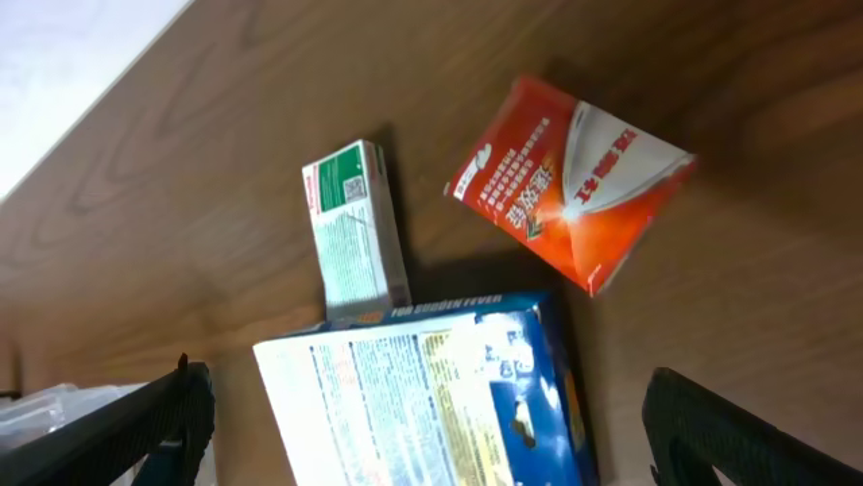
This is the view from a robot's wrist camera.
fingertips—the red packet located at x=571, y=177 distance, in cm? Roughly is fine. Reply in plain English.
The red packet located at x=571, y=177 lies roughly 13 centimetres from the fingertips.
